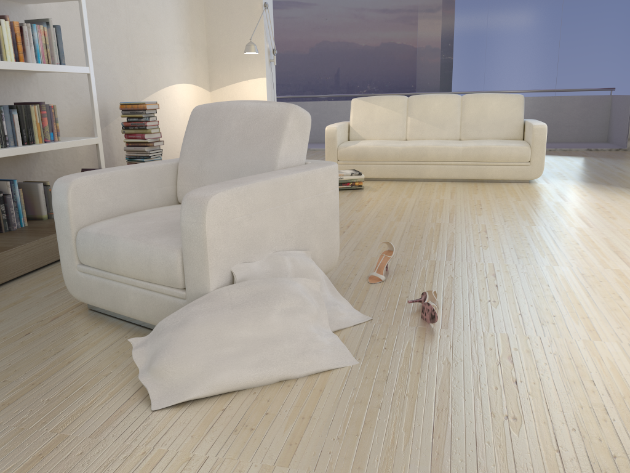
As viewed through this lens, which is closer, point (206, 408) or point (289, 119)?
point (206, 408)

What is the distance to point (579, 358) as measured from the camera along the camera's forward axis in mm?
1832

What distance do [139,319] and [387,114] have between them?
4.52 m

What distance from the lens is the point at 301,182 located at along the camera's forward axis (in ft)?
7.27

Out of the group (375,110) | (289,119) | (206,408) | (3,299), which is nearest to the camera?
(206,408)

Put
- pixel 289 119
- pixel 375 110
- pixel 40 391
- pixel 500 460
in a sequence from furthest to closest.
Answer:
pixel 375 110 > pixel 289 119 > pixel 40 391 > pixel 500 460

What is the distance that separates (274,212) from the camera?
2.09 m

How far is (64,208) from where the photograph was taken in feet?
7.37

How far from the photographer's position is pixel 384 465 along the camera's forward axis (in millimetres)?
1324

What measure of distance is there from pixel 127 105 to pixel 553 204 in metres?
3.48

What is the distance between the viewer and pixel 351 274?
108 inches

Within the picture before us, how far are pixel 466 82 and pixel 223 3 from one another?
387 centimetres

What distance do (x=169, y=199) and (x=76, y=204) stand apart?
490 millimetres

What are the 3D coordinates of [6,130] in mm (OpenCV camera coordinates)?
(-1739, -598, 3076)

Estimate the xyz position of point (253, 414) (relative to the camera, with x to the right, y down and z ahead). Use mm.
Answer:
(-176, 506, 1551)

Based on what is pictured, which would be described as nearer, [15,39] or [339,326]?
[339,326]

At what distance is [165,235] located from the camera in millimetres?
2036

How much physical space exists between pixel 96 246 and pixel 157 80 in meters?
3.59

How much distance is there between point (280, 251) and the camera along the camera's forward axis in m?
2.14

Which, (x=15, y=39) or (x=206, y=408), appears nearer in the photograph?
(x=206, y=408)

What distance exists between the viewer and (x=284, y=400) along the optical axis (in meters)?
1.62

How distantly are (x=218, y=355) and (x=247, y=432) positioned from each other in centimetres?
29

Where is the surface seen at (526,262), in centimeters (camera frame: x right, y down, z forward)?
(112, 13, 287)
